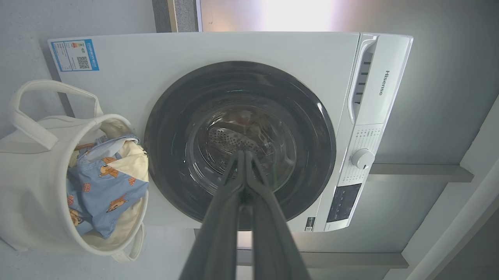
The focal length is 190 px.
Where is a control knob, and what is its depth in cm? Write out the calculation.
Pixel: (362, 159)
Edge pixels: (355, 166), (370, 151)
Span in the image = √((370 - 355)² + (166 - 151)²) = 21 px
Actual span ≈ 5.4 cm
Distance = focal length · actual span / span in the image = 190 · 5.4 / 21 = 48.9 cm
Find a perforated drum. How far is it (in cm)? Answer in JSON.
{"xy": [229, 140], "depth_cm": 55.1}
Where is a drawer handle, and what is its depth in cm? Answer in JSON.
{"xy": [364, 74], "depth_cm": 43.1}
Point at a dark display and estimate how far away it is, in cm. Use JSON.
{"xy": [343, 202], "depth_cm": 60.0}
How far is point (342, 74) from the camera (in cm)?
43.1
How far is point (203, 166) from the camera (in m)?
0.581
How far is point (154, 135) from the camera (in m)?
0.471
